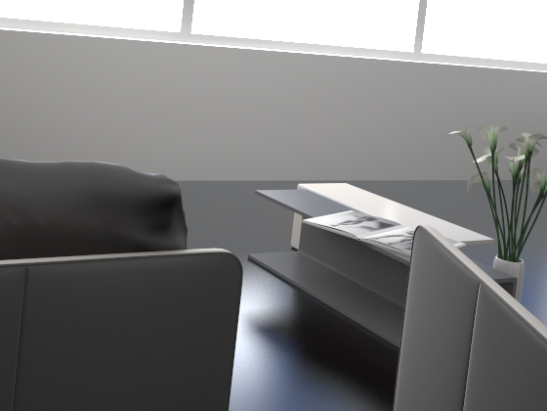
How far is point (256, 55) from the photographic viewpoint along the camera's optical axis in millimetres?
5563

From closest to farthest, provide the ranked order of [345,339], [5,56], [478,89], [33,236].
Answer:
[33,236], [345,339], [5,56], [478,89]

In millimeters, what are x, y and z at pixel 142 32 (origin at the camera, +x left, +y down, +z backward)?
(829, -1078, -5325)

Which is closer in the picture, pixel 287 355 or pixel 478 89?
pixel 287 355

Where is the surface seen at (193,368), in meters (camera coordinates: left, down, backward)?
(0.16, 0.32, -1.80)

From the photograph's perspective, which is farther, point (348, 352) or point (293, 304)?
point (293, 304)

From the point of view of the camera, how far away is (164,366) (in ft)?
5.77

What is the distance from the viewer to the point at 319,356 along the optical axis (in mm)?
3081

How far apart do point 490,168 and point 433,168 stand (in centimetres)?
58

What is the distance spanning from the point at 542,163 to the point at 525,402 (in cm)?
589

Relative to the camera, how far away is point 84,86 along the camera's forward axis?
5014mm

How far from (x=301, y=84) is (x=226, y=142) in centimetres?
67

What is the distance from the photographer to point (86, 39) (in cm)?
494

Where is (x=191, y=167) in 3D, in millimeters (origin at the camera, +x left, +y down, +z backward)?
(521, -237, -5529)

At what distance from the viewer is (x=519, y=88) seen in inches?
270

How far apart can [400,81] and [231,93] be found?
1381 millimetres

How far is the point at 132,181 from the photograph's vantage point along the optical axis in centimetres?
164

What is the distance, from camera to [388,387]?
115 inches

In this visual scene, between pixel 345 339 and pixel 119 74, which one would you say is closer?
pixel 345 339

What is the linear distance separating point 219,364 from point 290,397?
3.14 feet

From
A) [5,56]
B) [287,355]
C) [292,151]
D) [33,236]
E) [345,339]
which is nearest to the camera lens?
[33,236]

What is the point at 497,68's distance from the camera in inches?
263

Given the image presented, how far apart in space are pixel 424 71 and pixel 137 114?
226 centimetres
